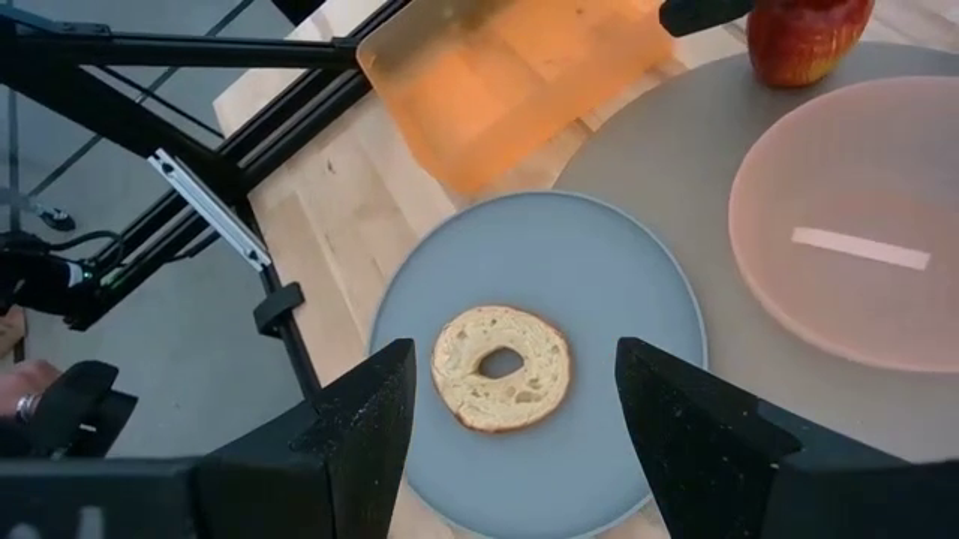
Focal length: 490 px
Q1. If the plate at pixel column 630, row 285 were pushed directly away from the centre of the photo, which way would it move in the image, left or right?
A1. right

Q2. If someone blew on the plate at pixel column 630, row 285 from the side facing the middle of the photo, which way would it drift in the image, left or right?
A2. right

